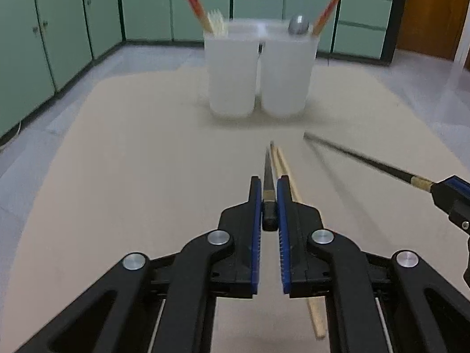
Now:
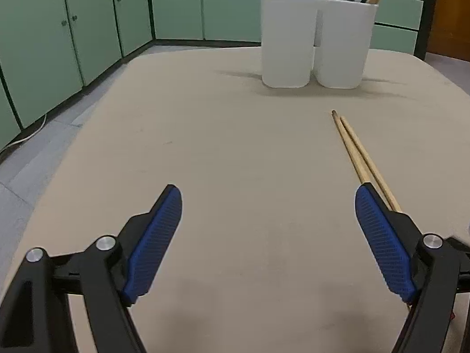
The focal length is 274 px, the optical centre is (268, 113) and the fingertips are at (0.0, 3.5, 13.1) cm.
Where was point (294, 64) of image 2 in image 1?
[238, 95]
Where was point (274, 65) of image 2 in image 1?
[220, 96]
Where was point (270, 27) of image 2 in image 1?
[214, 63]
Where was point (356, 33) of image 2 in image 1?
[297, 65]
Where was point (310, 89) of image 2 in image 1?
[253, 118]
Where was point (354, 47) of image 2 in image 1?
[295, 79]
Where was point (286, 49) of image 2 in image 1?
[230, 83]
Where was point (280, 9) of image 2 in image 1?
[222, 48]
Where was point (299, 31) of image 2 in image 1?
[242, 67]
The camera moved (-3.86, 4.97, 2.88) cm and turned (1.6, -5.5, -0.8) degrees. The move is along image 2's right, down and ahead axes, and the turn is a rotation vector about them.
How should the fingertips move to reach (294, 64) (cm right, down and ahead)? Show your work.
Match in image 1: (238, 95)
Lens distortion: small
Without the rotation = (238, 95) rotated by (-1.6, 5.5, 0.8) degrees = (265, 103)
Shift in y = 103 - 64 = 39 px
Pixels from centre = 103 - 113 = -10 px
Depth = (focal length * move down - pixels from centre * move ahead) / shift = (274 * 4.97 - (-10) * 2.88) / 39 = (1361.78 - (-28.8)) / 39 = 1390.58 / 39 = 35.7 cm
Right of the camera: about 3.3 cm
Down from the camera: about -6.5 cm
Offset = (right, down, depth) - fingertips = (3.3, -6.5, 35.7) - (0.0, 3.5, 13.1) = (3.3, -10.0, 22.6) cm
If I closed now, would that point be between the fingertips? no
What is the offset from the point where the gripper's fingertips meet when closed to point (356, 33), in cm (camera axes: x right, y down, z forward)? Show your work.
Match in image 1: (297, 65)
Lens distortion: too large to triangulate
Depth: about 32.5 cm
Right of the camera: about 11.1 cm
Down from the camera: about -10.2 cm
Offset = (right, down, depth) - fingertips = (11.1, -10.2, 32.5) - (0.0, 3.5, 13.1) = (11.1, -13.7, 19.4) cm
If I closed now, would that point be between the fingertips? no
